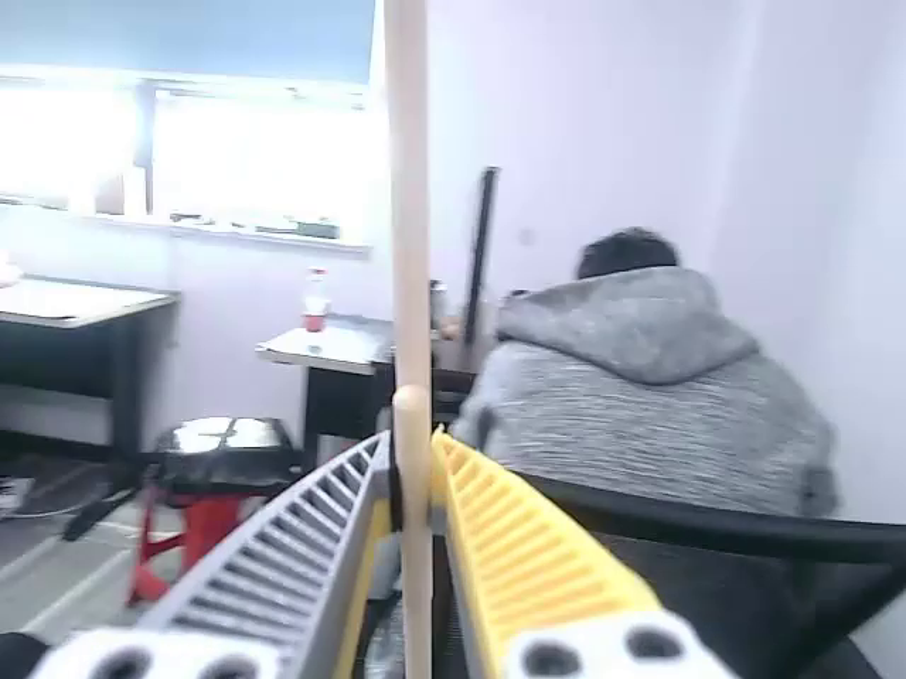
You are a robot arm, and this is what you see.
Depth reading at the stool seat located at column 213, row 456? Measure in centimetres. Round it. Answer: 150 cm, roughly.
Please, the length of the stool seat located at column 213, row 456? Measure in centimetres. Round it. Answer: Roughly 32 cm at its longest.
